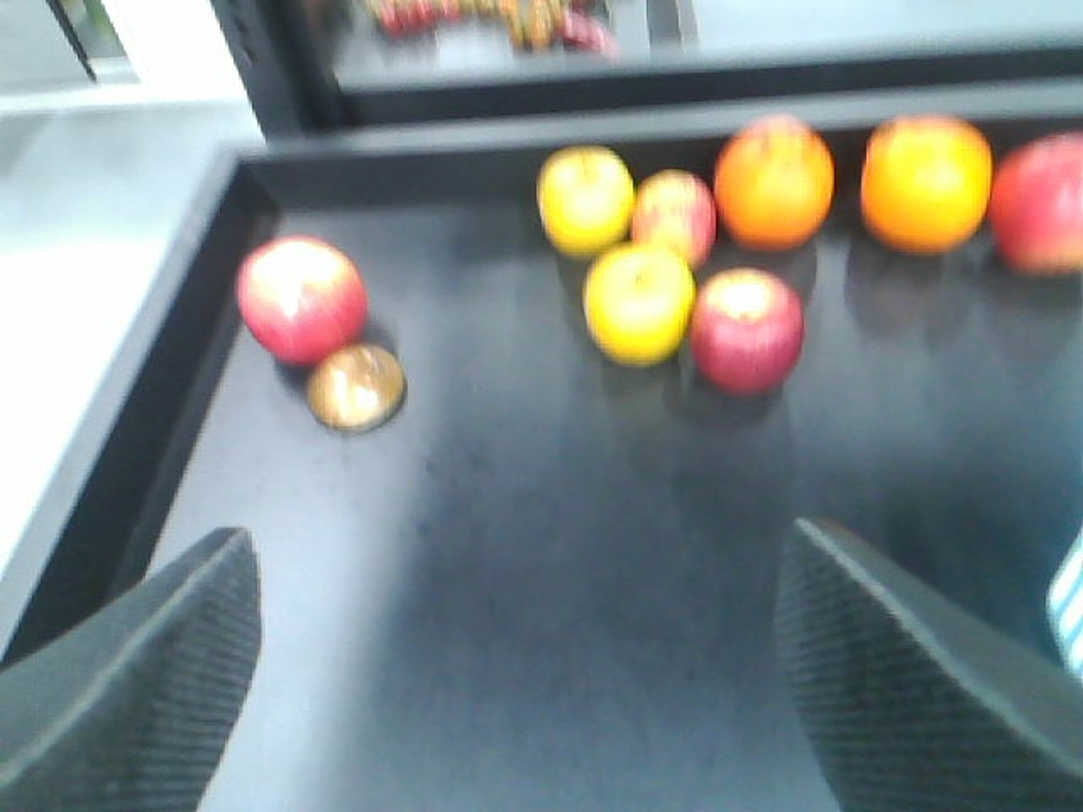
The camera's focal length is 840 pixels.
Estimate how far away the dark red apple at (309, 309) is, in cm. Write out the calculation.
True size ≈ 9.7 cm
Endpoints: (269, 244), (334, 348)
Size in pixels = √((334 − 269)² + (348 − 244)²) = 123 px
Depth = focal length × true size / size in pixels = 840 × 9.7 / 123 = 66.2 cm
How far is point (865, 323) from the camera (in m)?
0.64
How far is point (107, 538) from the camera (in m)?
0.55
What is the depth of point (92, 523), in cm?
53.3
